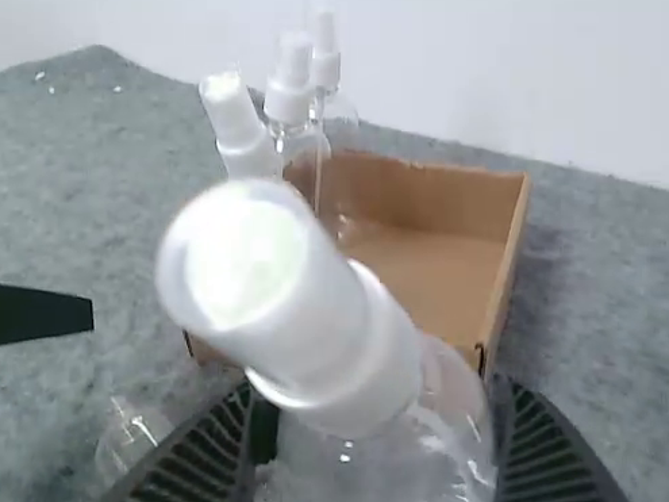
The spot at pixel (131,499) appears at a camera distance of 8.7cm.
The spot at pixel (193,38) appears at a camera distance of 60.6cm.
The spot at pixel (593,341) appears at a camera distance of 31.0cm.
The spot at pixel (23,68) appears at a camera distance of 66.9cm.
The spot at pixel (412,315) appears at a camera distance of 33.4cm.
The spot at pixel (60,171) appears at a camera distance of 49.7cm.
